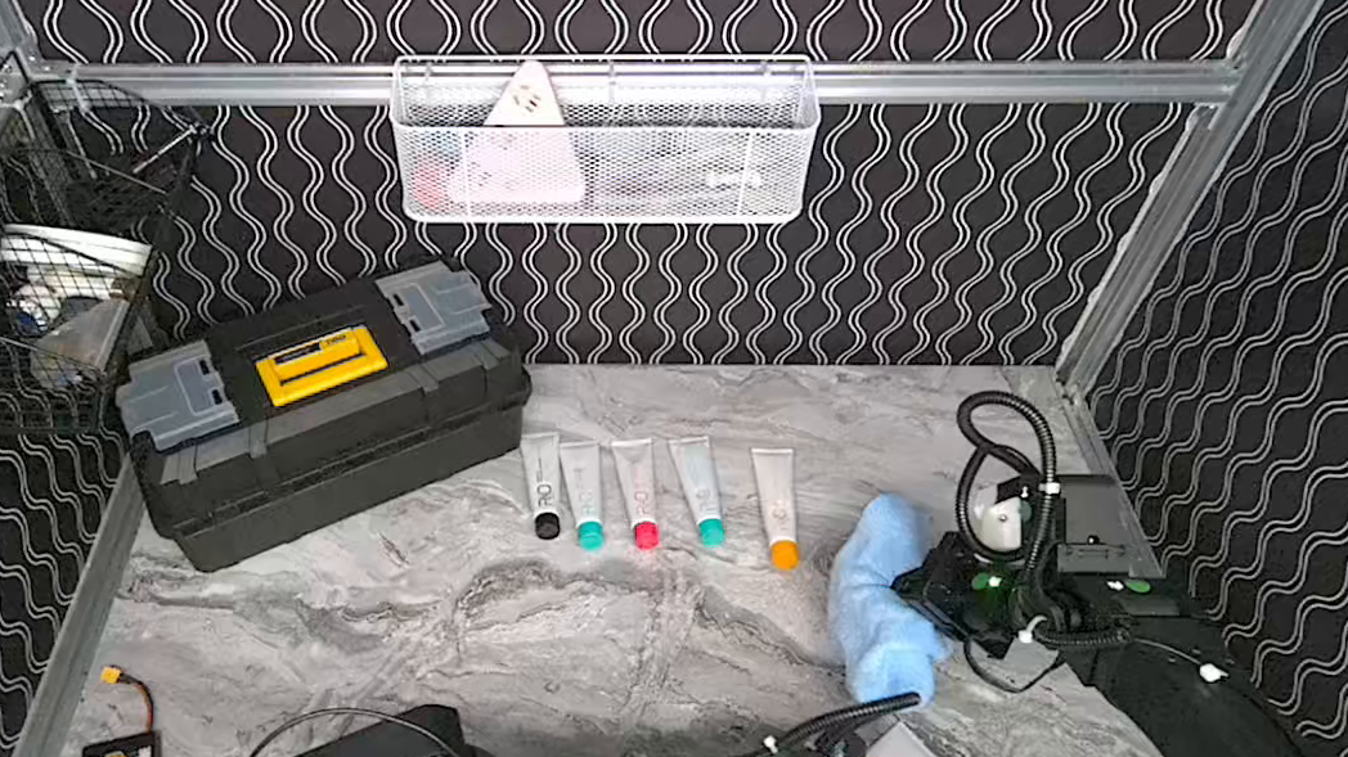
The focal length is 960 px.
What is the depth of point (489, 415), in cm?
104.1
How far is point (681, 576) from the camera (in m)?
1.041
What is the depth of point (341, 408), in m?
0.969
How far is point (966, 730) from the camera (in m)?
0.930
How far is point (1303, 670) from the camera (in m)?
0.868
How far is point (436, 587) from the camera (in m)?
1.041
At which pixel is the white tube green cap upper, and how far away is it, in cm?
(582, 463), 112.0 cm
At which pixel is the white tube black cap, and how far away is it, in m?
(543, 449), 1.134 m
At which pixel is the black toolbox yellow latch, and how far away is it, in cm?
(345, 405), 97.1 cm
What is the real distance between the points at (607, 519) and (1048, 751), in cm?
49.5
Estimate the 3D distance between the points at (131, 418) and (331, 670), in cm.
31.8
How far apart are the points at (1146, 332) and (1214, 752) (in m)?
0.774
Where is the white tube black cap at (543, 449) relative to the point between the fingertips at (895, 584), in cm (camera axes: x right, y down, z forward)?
-33.0, -13.0, 25.3
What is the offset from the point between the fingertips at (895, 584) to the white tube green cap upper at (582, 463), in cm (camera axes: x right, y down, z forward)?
-28.5, -11.3, 23.9
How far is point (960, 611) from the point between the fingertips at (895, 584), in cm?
11.2
